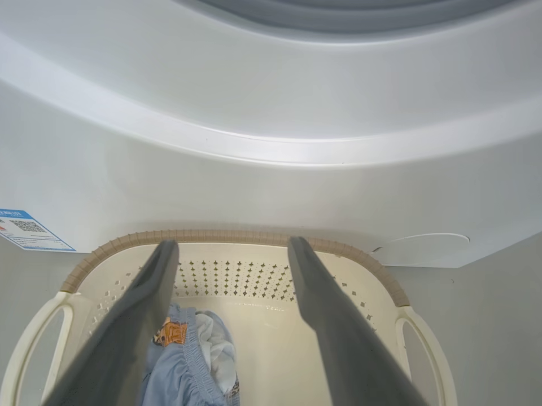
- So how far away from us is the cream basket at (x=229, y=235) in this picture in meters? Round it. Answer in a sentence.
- From where the picture was taken, the cream basket at (x=229, y=235) is about 0.26m away.
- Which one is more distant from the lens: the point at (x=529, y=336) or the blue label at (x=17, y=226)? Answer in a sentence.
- Ranking the point at (x=529, y=336) and the blue label at (x=17, y=226) by depth, the farther comes out as the point at (x=529, y=336).
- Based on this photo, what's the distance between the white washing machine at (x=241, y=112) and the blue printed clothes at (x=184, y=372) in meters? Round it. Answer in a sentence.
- Taking depth into account, the white washing machine at (x=241, y=112) and the blue printed clothes at (x=184, y=372) are 0.23m apart.
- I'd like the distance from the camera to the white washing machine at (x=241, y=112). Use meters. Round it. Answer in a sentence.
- The depth of the white washing machine at (x=241, y=112) is 0.17m.
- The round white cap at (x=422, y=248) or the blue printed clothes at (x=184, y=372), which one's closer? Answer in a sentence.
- From the camera's viewpoint, the closer of the blue printed clothes at (x=184, y=372) and the round white cap at (x=422, y=248) is the blue printed clothes.
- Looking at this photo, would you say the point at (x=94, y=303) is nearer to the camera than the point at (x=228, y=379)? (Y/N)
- Y
